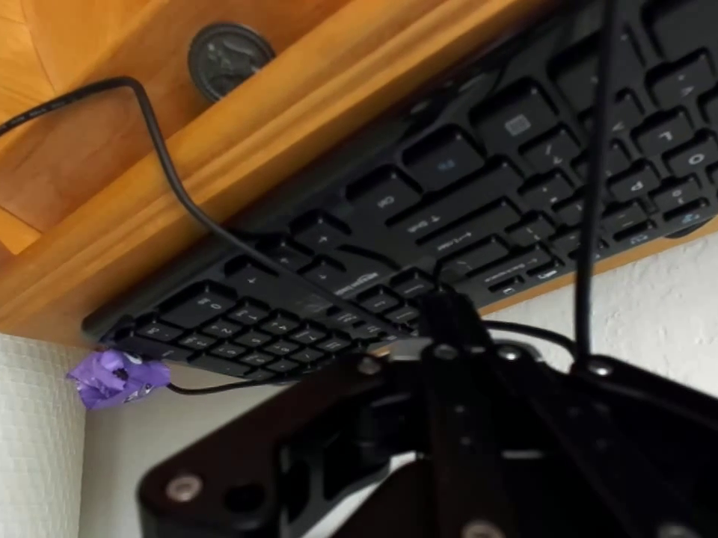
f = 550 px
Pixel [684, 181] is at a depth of 193mm.
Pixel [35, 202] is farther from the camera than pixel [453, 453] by 167mm.
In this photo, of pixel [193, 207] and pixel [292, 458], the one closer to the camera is pixel [292, 458].
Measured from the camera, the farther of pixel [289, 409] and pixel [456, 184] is pixel [456, 184].
